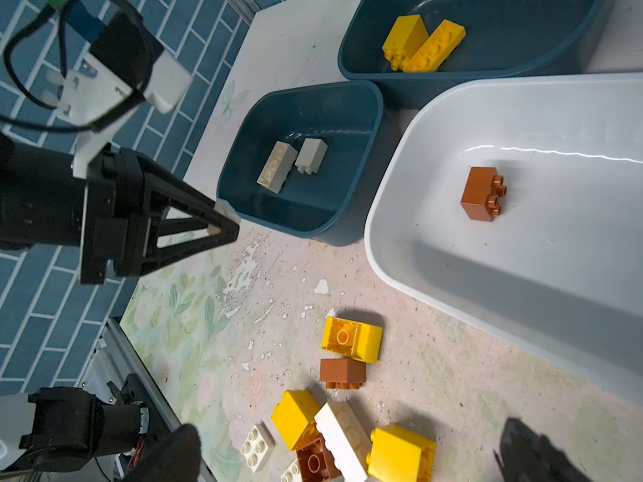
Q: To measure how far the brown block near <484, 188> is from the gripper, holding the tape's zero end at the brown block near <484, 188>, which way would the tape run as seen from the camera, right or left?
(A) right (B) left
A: B
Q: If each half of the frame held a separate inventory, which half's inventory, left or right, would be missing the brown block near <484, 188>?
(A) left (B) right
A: A
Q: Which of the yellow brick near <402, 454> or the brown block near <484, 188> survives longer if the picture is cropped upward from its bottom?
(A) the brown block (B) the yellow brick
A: A
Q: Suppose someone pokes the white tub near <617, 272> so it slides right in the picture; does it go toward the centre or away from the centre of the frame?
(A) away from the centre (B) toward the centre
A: A
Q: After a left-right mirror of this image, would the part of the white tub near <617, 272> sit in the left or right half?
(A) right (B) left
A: B
